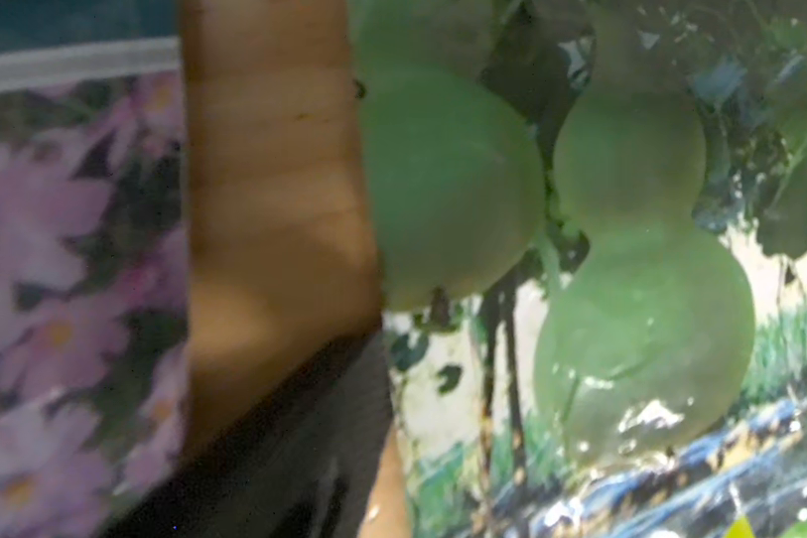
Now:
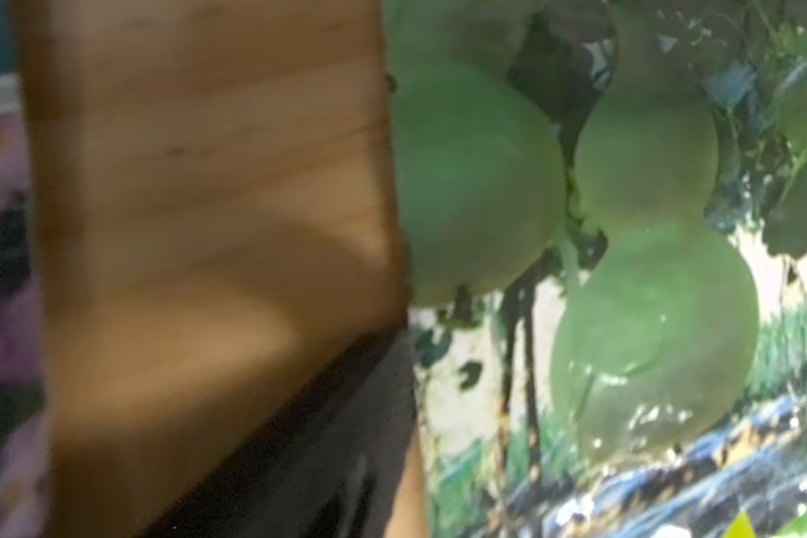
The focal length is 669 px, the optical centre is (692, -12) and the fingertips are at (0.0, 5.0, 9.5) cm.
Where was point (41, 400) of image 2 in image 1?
[185, 329]
